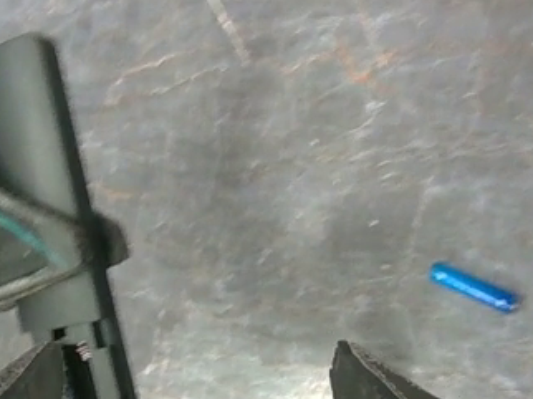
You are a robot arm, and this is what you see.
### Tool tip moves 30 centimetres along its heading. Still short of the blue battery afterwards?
nope

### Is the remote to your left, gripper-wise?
yep

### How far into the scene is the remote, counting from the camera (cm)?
21.4 centimetres

